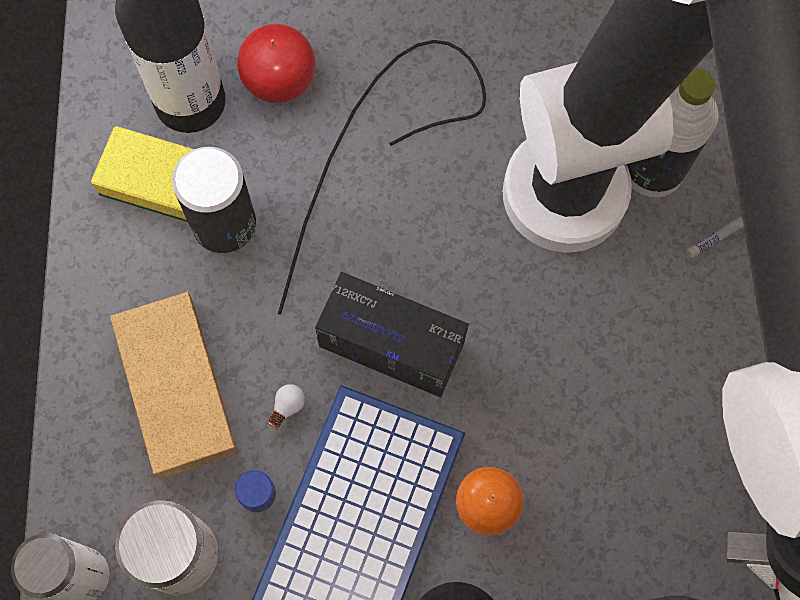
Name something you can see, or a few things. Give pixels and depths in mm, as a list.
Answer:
- bulb (286,404): 1116 mm
- box (391,334): 1091 mm

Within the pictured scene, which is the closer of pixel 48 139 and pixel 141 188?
pixel 141 188

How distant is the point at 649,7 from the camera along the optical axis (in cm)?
73.8

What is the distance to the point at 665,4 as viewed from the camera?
2.362ft

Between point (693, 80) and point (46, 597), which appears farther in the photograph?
point (693, 80)

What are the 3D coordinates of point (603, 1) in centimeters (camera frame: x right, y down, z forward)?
(22.3, -32.7, 128.0)

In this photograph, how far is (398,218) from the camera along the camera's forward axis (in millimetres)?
1202

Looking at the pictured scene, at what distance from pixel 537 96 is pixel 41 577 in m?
0.578

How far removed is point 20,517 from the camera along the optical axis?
171.8 cm

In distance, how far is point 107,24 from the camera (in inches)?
49.79

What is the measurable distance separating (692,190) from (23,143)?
1.149 meters

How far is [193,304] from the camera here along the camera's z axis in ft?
3.815

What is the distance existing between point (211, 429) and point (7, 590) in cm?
76.4

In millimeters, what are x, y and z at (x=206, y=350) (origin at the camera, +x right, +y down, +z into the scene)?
(-189, 49, 1138)

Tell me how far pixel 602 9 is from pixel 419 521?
1.944 ft

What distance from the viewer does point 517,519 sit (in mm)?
1077

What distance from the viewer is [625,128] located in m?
0.947

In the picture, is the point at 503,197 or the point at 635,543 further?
the point at 503,197
